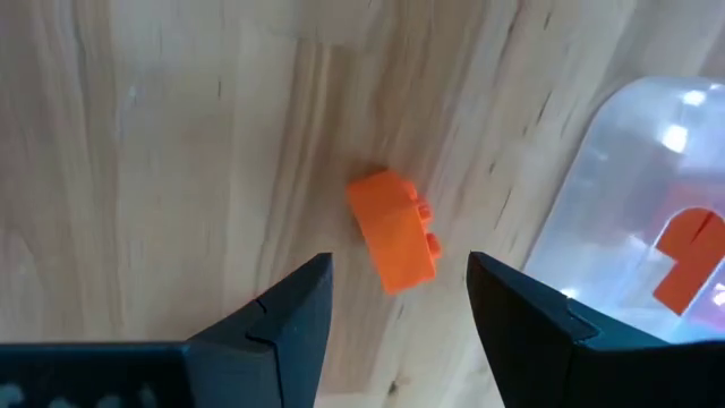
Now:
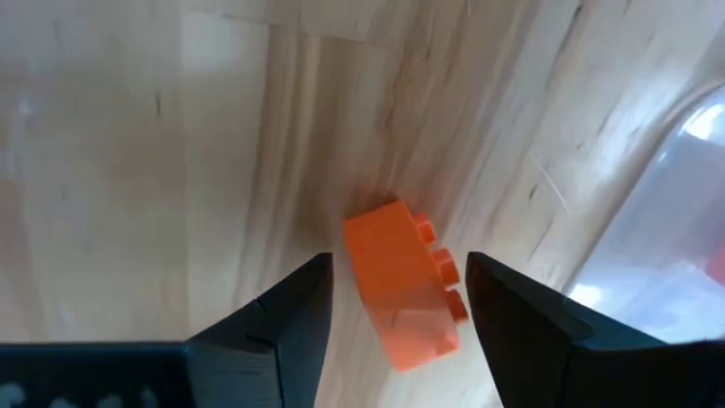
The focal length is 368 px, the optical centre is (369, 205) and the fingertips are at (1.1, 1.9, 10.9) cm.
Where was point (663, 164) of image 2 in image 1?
[592, 148]
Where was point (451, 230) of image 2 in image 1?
[430, 196]
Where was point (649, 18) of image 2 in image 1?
[564, 33]
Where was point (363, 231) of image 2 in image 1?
[362, 193]
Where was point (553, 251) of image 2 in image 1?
[514, 219]
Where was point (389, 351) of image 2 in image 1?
[381, 273]
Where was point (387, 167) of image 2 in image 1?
[379, 142]
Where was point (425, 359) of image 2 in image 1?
[411, 282]
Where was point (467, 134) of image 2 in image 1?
[437, 119]
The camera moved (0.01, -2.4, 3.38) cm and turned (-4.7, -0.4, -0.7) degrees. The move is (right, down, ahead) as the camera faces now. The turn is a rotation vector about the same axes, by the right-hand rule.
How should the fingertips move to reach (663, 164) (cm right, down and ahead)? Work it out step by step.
In image 1: (592, 148)
Lens distortion: small
With the camera's turn undone = (592, 148) rotated by (4.7, 0.4, 0.7) degrees = (600, 119)
Shift in x = 600 - 663 = -63 px
Pixels from centre = 600 - 369 = 231 px
Depth = (focal length · move right - pixels from centre · move ahead) / shift = (368 · 0.01 - 231 · 3.38) / (-63) = (3.68 - 780.78) / (-63) = -777.1 / (-63) = 12.3 cm
Right of the camera ≈ 10.0 cm
Down from the camera ≈ -1.4 cm
From the fingertips = (right, down, depth) - fingertips = (10.0, -1.4, 12.3) - (1.1, 1.9, 10.9) = (8.9, -3.3, 1.4) cm
If I closed now, would that point be between the fingertips? no
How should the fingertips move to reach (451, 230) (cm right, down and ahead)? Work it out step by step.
In image 1: (430, 196)
Lens distortion: small
With the camera's turn undone = (430, 196) rotated by (4.7, 0.4, 0.7) degrees = (433, 166)
Shift in y = 166 - 230 = -64 px
Pixels from centre = 166 - 205 = -39 px
Depth = (focal length · move down - pixels from centre · move ahead) / shift = (368 · (-2.4) - (-39) · 3.38) / (-64) = (-883.2 - (-131.82)) / (-64) = -751.38 / (-64) = 11.7 cm
Right of the camera = (x - centre x) · depth / focal length = (451 - 369) · 11.7 / 368 = 2.6 cm
Down from the camera = (y - centre y) · depth / focal length = (230 - 205) · 11.7 / 368 = 0.8 cm
From the fingertips = (right, down, depth) - fingertips = (2.6, 0.8, 11.7) - (1.1, 1.9, 10.9) = (1.5, -1.1, 0.8) cm
If I closed now, would that point be between the fingertips? maybe
